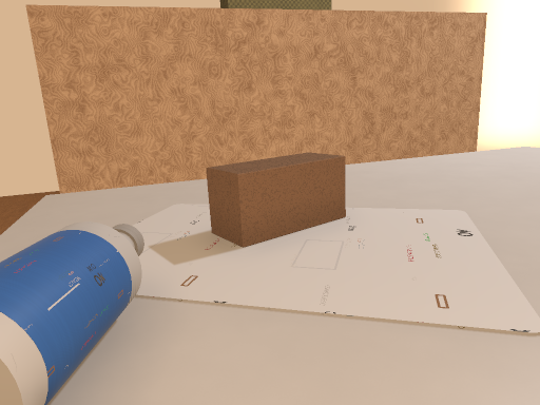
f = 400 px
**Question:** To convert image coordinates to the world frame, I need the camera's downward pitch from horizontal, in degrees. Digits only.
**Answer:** 14

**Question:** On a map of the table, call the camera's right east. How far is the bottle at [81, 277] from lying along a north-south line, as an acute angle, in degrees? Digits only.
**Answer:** 4

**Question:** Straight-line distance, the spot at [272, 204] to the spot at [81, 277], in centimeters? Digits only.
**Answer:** 21.6

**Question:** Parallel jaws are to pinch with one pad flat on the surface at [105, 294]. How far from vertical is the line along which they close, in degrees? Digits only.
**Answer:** 81

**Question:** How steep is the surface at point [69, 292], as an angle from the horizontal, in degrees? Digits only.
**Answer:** 56

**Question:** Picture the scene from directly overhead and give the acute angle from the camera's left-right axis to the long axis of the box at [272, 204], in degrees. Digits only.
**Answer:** 37

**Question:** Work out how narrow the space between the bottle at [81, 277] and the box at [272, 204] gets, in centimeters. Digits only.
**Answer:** 9.4

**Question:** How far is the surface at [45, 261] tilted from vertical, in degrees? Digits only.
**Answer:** 70

